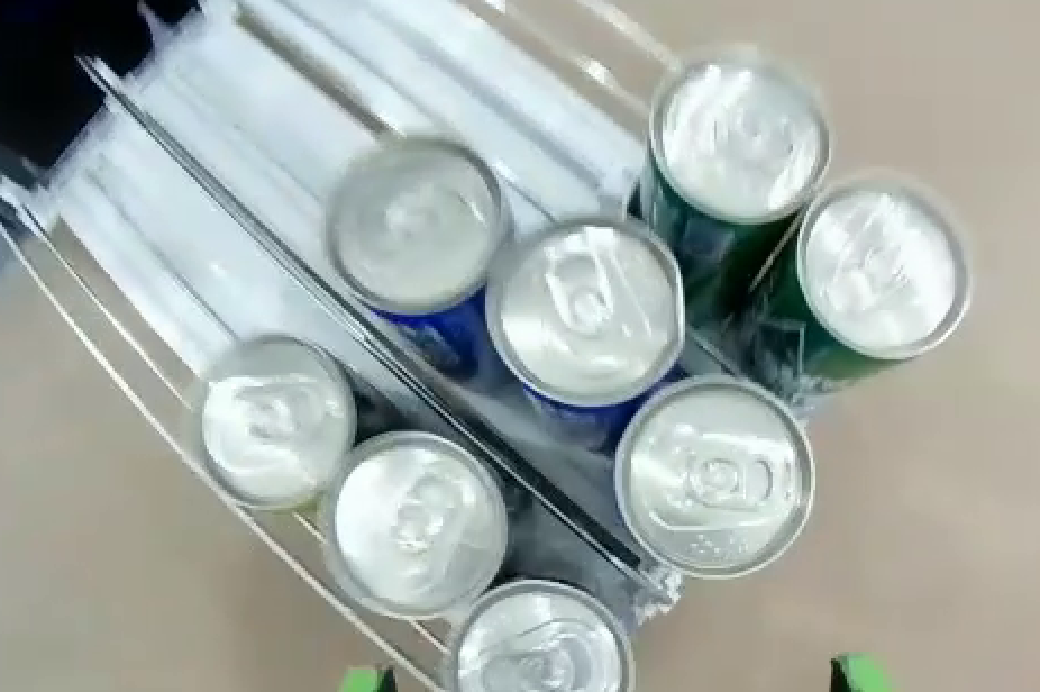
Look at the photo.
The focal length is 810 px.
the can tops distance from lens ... 209 millimeters.
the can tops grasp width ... 51 millimeters.
